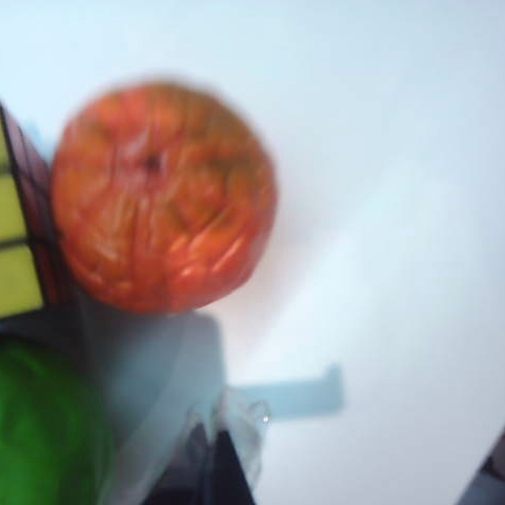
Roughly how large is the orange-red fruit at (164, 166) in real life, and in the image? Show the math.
Real size: about 6.5 cm
Endpoints: (164, 83), (164, 310)
Size in the image = 310 - 83 = 227 px
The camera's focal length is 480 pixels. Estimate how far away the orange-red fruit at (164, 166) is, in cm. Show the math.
Distance from the camera = focal length * real size / size in the image = 480 * 6.5 / 227 = 13.7 cm
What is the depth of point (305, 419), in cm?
20.2
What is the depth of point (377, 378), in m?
0.211
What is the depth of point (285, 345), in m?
0.202
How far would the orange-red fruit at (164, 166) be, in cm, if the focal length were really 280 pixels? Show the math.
Distance from the camera = focal length * real size / size in the image = 280 * 6.5 / 227 = 8.0 cm
